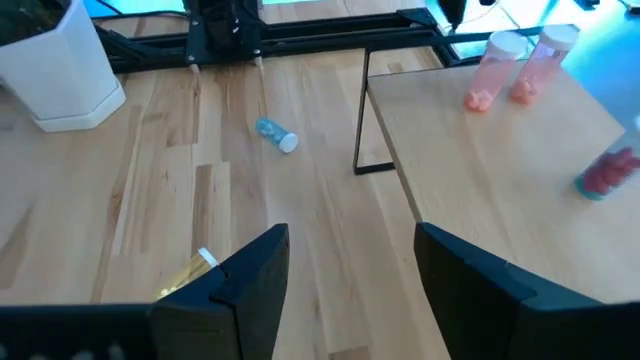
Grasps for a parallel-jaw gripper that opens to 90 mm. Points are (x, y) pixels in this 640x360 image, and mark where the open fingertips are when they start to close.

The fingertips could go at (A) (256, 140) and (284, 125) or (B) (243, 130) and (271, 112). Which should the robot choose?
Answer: A

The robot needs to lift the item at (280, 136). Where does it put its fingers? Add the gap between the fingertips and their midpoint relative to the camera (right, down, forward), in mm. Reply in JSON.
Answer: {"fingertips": [[260, 146], [289, 127]], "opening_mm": 51, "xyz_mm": [-70, -59, 448]}

